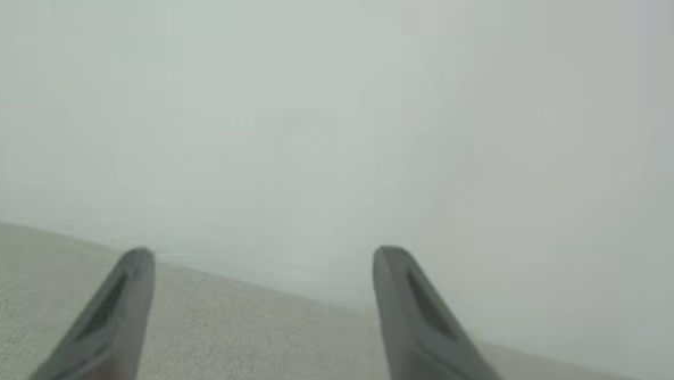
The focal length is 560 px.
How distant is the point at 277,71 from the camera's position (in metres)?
0.560

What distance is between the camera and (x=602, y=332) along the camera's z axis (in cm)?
66.7

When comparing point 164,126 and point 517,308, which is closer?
point 164,126

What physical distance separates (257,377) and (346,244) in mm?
301

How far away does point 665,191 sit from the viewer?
2.051ft

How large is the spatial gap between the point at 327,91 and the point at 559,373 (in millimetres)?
334

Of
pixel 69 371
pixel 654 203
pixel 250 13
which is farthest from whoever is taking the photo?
pixel 654 203

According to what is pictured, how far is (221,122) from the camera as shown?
1.863 ft

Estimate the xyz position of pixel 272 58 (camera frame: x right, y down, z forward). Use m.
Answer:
(-0.065, -0.130, 0.555)

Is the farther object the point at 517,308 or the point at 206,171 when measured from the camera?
the point at 517,308

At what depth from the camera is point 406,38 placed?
56.2cm

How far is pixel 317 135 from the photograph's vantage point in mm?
579

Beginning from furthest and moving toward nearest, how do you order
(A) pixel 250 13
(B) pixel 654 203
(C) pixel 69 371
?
(B) pixel 654 203, (A) pixel 250 13, (C) pixel 69 371

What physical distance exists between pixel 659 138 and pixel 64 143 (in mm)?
616

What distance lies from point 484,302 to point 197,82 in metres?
0.400

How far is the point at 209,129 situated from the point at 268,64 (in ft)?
0.291

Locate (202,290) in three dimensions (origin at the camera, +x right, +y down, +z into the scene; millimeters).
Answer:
(-104, 78, 416)

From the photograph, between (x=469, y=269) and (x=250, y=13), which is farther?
(x=469, y=269)

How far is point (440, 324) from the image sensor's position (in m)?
0.088

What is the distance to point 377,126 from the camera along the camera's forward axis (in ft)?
1.913

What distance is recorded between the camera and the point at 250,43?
1.805 ft

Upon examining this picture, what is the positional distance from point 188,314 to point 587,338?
0.501 meters

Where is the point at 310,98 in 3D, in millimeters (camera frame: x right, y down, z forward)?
(-28, -92, 569)
